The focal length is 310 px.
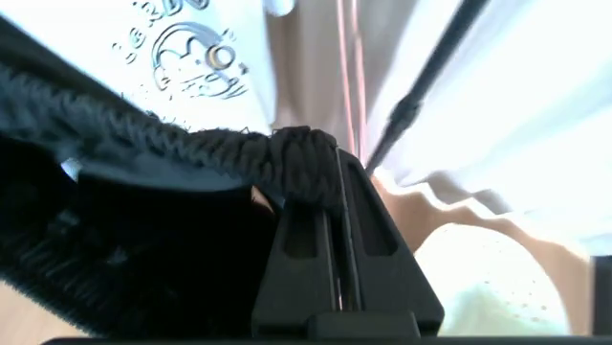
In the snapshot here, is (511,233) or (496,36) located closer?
(496,36)

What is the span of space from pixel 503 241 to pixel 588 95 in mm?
498

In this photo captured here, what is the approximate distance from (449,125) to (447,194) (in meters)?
0.479

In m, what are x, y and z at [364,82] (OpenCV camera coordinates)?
(0.151, -0.222, 0.777)

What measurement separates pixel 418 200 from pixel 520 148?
1.771ft

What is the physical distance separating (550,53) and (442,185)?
2.329ft

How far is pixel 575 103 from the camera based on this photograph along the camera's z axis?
1.956 feet

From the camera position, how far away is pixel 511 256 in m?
0.935

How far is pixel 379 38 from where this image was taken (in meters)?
0.634

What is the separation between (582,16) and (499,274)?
0.839 m

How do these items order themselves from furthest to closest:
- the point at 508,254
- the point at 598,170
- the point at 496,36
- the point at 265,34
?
the point at 508,254 → the point at 598,170 → the point at 265,34 → the point at 496,36

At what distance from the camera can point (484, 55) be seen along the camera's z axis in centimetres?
59.0

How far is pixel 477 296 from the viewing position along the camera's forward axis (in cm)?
111.1

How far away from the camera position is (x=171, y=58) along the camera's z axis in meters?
0.546

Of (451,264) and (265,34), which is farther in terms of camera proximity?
(451,264)

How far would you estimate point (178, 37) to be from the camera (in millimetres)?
514

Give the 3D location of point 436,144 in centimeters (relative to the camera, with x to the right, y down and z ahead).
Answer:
(37.0, -7.8, 87.0)

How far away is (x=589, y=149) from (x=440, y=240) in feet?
1.386

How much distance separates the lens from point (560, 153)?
0.741 m

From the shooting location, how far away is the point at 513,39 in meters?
0.524

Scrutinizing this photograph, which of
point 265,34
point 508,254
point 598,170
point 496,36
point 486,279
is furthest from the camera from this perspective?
point 486,279

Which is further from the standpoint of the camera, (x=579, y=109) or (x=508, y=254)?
(x=508, y=254)

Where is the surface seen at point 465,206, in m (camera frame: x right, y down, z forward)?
(0.660, 0.140, 1.274)
